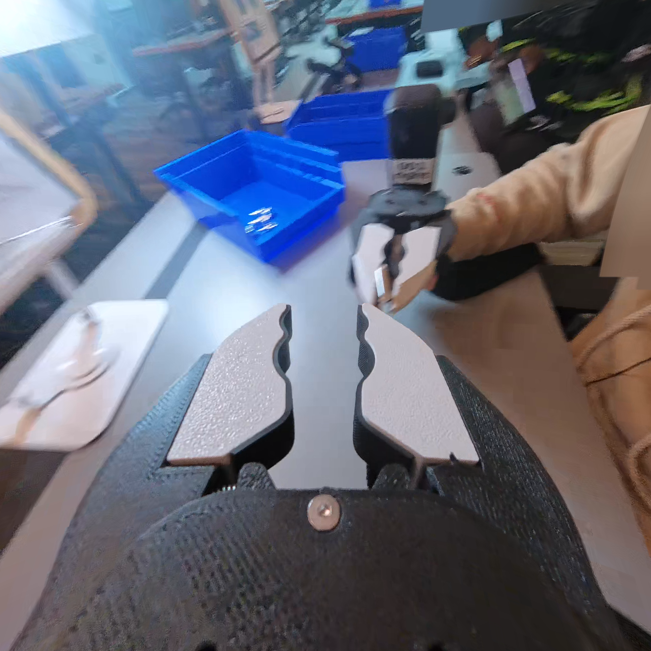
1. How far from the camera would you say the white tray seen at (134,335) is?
The range from the camera to the white tray seen at (134,335) is 40.8 cm.
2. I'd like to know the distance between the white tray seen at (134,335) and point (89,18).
As the crow flies, the white tray seen at (134,335) to point (89,18) is 49.4 cm.
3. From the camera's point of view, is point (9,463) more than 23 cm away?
yes
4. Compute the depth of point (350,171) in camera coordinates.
Point (350,171) lies at roughly 63.0 cm from the camera.
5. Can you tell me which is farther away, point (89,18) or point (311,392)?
Given point (89,18) and point (311,392), the farther one from the lens is point (89,18).
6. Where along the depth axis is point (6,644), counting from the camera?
In this image, the depth of point (6,644) is roughly 22.7 cm.
